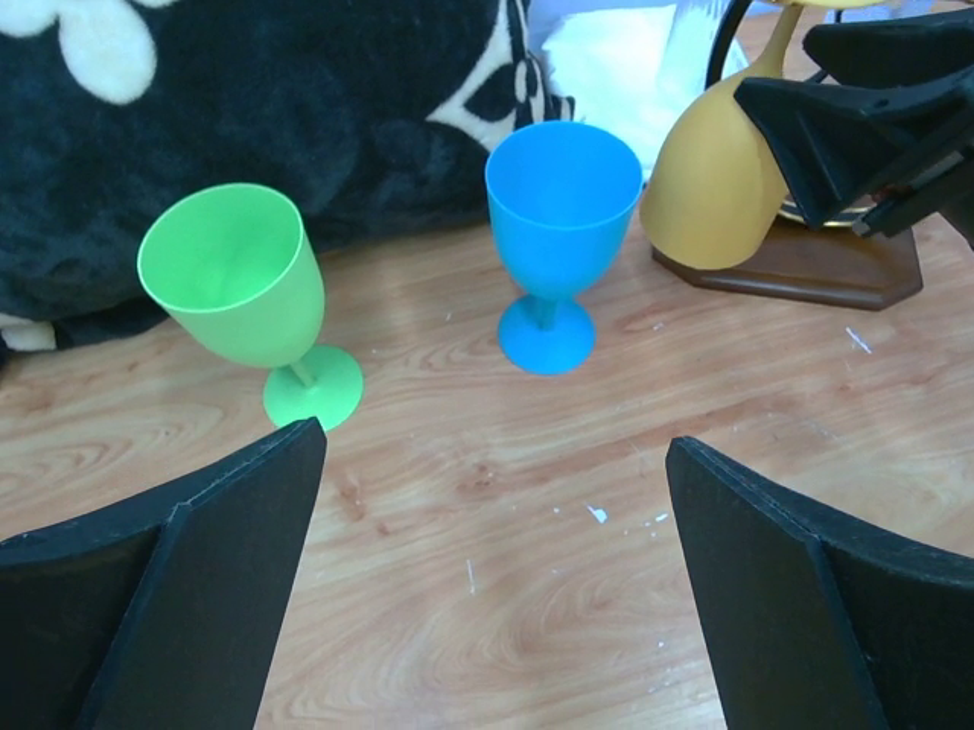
Query: Which way, left or right in the camera's view, would the green cup move if kicked on the side turned toward the blue goblet?
Result: Left
Query: If the image is rotated 180 degrees, which side of the green cup does the blue goblet end up on: right or left?
Result: Left
